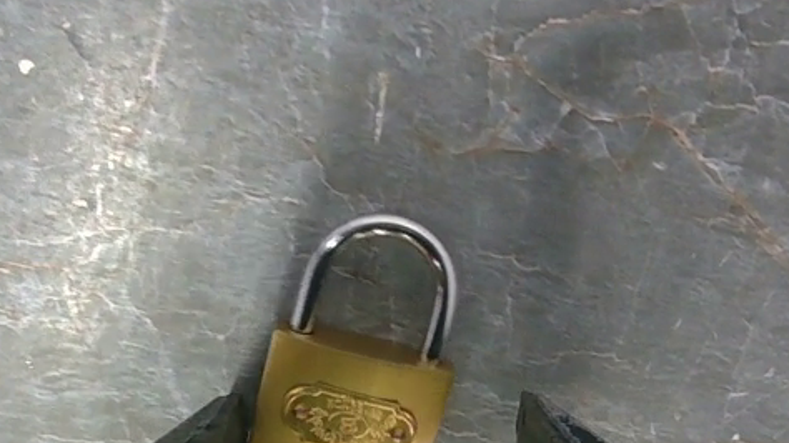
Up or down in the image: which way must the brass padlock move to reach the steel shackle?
Up
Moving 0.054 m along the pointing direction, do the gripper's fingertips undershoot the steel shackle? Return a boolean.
False
